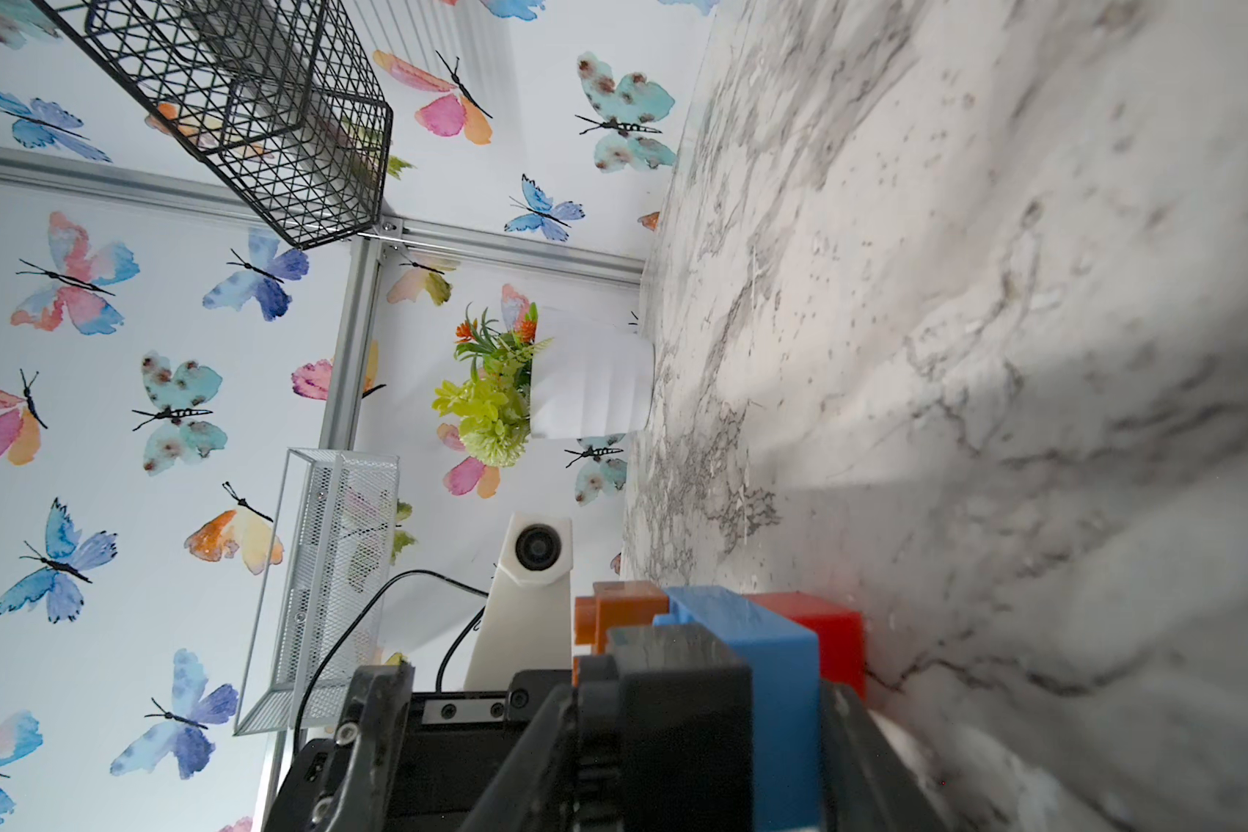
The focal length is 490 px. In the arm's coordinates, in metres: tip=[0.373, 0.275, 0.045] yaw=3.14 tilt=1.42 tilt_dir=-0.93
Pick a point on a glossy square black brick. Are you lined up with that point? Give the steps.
Glossy square black brick: pixel (676, 731)
Going straight down, the gripper lands at: (881, 718)
Gap right in the image ≈ 0.029 m (as if seen from straight overhead; perspective puts the point's pixel left of the landing spot)
Gap up in the image ≈ 0.000 m
Image right, in the arm's axes = (cos(yaw), sin(yaw)) = (cos(3.14), sin(3.14)) = (-1.000, 0.002)
Image up, in the arm's axes = (-sin(yaw), cos(yaw)) = (-0.002, -1.000)
Move = gap right × image right + gap up × image up = 0.029 × (-1.000, 0.002) + 0.000 × (-0.002, -1.000) = (-0.029, 0.000) m
Goal = tip + move = (0.373, 0.275) + (-0.029, 0.000) = (0.344, 0.275) m
Length of the move = √((-0.029)² + 0.000²) = 0.029 m
Lined up (within 0.02 m)? 0.029 ≥ 0.02, so no
